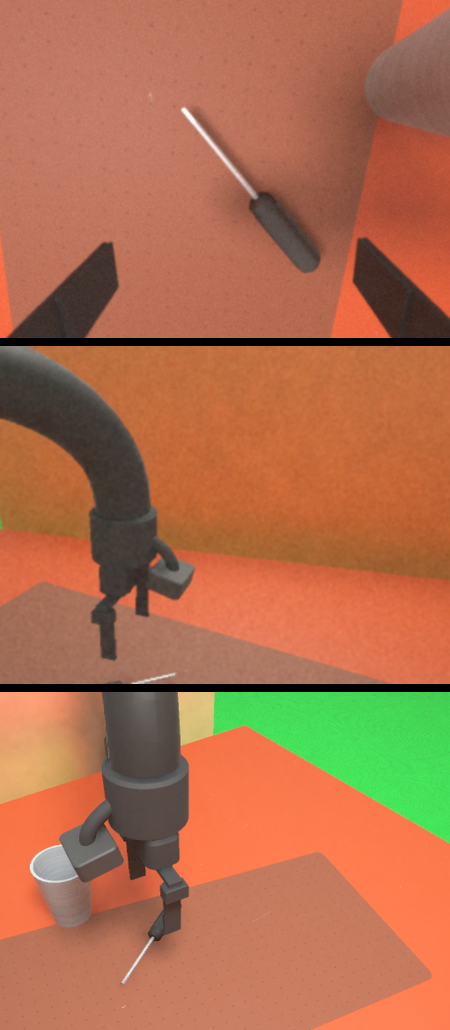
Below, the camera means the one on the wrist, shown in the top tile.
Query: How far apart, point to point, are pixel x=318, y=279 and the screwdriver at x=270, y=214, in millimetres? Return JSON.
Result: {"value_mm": 73}
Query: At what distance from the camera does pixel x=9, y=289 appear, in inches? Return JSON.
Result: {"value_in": 7.6}
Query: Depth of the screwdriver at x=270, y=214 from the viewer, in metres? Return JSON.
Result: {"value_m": 0.152}
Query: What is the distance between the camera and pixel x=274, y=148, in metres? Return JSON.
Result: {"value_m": 0.161}
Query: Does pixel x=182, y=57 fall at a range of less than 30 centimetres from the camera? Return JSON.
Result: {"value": true}
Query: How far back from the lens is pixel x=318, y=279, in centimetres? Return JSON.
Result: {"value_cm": 18.0}
